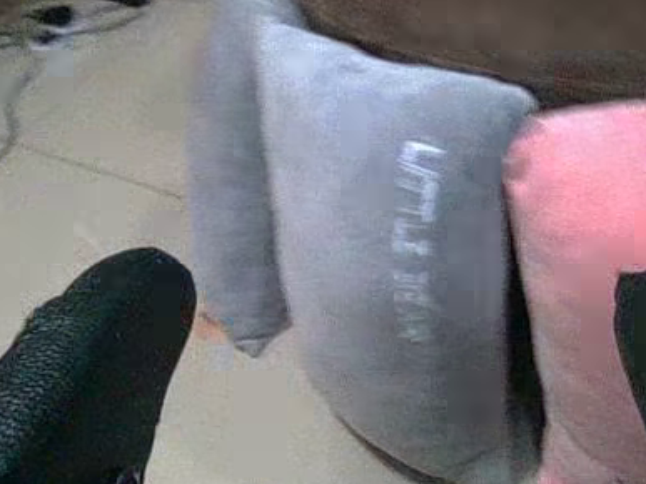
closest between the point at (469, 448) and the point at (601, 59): the point at (601, 59)
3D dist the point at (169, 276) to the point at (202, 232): 0.685m
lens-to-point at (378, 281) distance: 0.485m
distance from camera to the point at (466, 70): 0.489m
